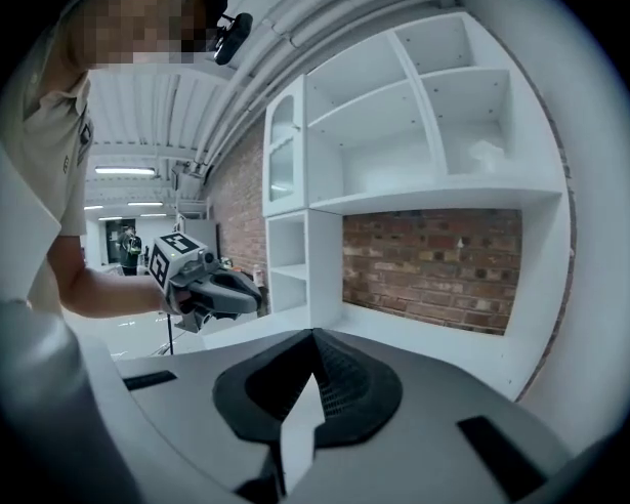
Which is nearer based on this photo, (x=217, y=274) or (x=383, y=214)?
(x=217, y=274)

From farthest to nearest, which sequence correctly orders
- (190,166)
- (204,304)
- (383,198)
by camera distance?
(190,166) > (383,198) > (204,304)

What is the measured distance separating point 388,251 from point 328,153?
0.518 metres

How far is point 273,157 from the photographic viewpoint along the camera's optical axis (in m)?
0.669

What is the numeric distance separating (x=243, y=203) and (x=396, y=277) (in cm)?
173.2

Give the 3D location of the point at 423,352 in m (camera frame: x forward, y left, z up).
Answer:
(0.438, -0.402, -0.371)

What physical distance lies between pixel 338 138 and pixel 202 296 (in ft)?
2.427

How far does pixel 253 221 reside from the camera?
151.4 cm

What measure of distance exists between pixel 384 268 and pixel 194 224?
2.743m

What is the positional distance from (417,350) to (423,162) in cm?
70.9

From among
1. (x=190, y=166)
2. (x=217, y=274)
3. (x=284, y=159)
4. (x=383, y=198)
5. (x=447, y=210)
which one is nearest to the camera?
(x=217, y=274)

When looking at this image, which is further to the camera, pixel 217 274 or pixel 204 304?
pixel 217 274

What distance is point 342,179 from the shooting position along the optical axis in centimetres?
69.6

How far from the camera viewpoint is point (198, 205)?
2.799m

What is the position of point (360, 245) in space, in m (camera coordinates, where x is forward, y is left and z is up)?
(0.764, -0.229, 0.034)

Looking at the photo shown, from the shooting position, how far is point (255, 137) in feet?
4.704

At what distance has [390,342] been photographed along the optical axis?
52.8cm

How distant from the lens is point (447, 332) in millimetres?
435

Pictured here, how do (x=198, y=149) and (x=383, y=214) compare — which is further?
(x=198, y=149)

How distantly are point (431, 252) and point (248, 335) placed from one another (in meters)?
0.852

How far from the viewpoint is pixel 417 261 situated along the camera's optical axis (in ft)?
1.928

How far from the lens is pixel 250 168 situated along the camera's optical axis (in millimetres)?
1521

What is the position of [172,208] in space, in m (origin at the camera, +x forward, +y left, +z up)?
(2.921, 3.523, 1.095)
